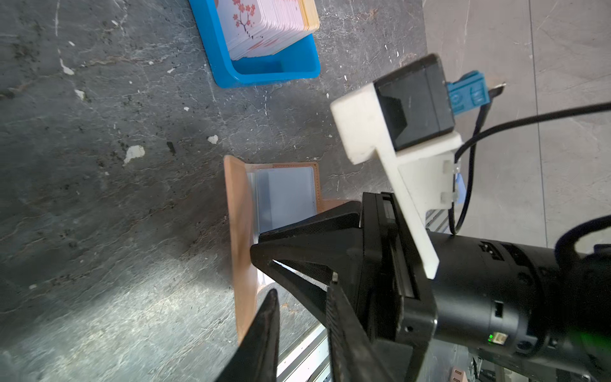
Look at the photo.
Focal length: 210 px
> What's the depth to pixel (480,43) in inches? Answer in a sentence.
Its depth is about 19 inches.
> Estimate the distance that separates pixel (488,155) and pixel (409,205). Give it in inches. Tell me briefly.
Close to 23 inches.
> Could you figure out which of pixel (270,285) and pixel (108,85) is farther away? Answer in a sentence.
Pixel (270,285) is deeper.
> Can you see whether pixel (409,205) or pixel (103,337) is farther from the camera? Answer in a sentence.
Pixel (103,337) is more distant.
> Depth estimate for pixel (488,155), please. Give it in inches. Answer in a sentence.
The camera is 21 inches from pixel (488,155).
> Range to pixel (215,35) in inches? Tell me briefly.
Roughly 5 inches.
